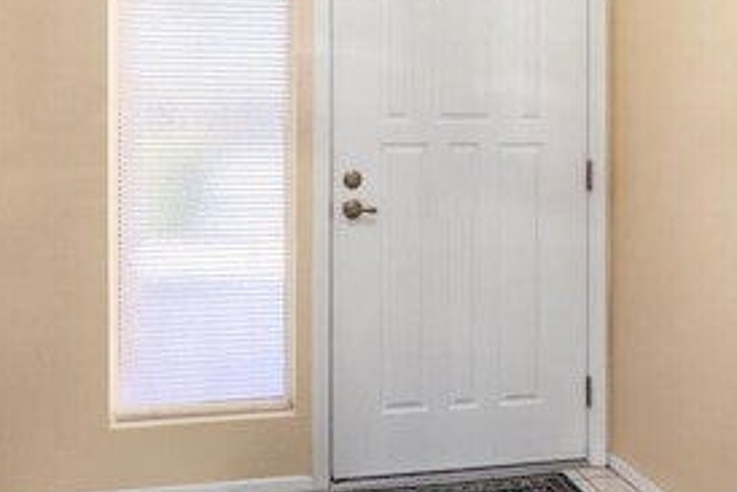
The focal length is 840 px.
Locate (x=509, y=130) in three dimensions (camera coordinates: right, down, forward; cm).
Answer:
(47, -39, 273)

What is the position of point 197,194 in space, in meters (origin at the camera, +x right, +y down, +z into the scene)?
(-0.54, -0.17, 2.65)

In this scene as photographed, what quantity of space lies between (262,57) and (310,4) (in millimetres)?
233

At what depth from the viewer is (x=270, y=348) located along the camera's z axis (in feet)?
9.04

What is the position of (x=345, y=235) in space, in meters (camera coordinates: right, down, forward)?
(-0.07, -0.04, 2.69)

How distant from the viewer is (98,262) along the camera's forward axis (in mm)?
2565

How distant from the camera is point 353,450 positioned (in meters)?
2.79

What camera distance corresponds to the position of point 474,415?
285 centimetres

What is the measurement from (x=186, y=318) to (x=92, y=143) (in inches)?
24.4

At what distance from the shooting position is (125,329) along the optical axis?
2659 millimetres

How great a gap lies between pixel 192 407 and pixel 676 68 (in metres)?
1.82

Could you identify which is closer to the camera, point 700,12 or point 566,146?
point 700,12

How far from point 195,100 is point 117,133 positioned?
0.26m

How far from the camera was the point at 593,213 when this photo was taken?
2837 mm

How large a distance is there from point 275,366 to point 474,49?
1.21m

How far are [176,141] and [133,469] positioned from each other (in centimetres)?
101

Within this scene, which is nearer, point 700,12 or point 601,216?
point 700,12

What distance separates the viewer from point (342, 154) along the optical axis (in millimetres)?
2645

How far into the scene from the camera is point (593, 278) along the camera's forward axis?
113 inches

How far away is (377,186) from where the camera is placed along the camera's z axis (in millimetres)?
2685
